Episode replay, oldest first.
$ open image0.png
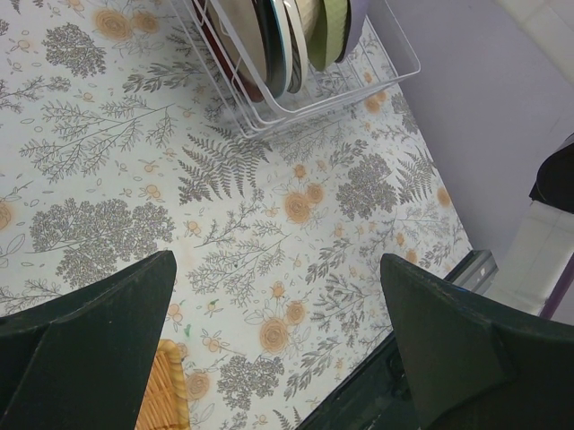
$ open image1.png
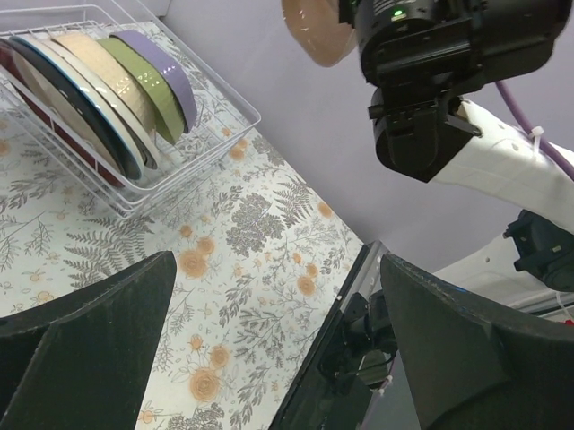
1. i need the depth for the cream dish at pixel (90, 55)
39.7 centimetres
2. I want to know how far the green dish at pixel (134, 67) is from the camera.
41.8 centimetres
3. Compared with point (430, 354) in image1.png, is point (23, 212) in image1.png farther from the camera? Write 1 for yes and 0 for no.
1
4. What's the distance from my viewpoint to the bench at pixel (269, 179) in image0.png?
47.6 centimetres
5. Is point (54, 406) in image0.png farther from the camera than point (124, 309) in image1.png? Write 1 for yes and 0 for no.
0
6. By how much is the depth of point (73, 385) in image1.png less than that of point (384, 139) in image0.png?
55.7 centimetres
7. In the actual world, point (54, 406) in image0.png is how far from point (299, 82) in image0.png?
38.6 centimetres
